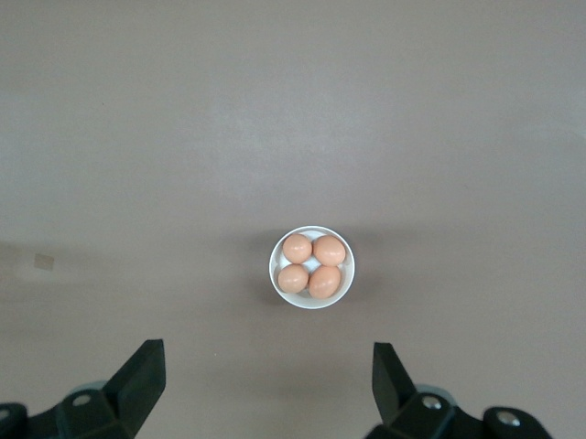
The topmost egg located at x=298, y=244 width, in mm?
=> 40
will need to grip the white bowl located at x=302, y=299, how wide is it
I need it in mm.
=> 120
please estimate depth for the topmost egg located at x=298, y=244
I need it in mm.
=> 491
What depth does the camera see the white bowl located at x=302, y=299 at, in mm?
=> 517
